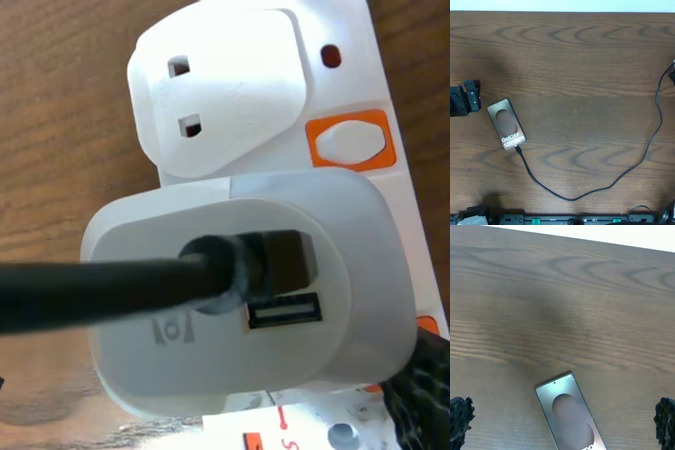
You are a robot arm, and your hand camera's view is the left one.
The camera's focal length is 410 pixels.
Out of the spot at pixel column 241, row 345 and the orange switch at column 348, row 137, the one further from the camera is the orange switch at column 348, row 137.
The depth at the spot at pixel column 438, row 226 is 12.9 centimeters.
The range from the camera to the socket at column 357, row 85 is 11.2 centimeters.
The distance from the socket at column 357, row 85 to the spot at pixel column 354, row 406 is 8.2 centimeters.
